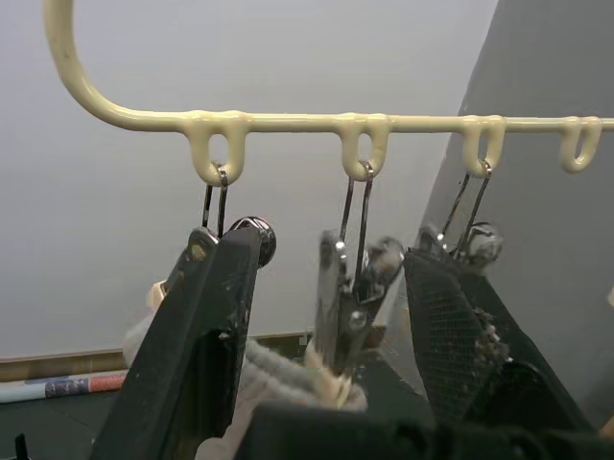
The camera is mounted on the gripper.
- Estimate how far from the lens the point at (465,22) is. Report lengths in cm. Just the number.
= 80.3
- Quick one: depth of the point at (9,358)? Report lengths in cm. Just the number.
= 80.8
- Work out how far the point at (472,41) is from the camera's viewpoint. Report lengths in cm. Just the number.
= 83.0
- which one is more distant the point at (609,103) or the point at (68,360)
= point at (68,360)
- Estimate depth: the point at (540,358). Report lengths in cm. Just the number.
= 6.1
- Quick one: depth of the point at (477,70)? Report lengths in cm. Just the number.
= 82.7
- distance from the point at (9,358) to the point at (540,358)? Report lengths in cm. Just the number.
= 105.0
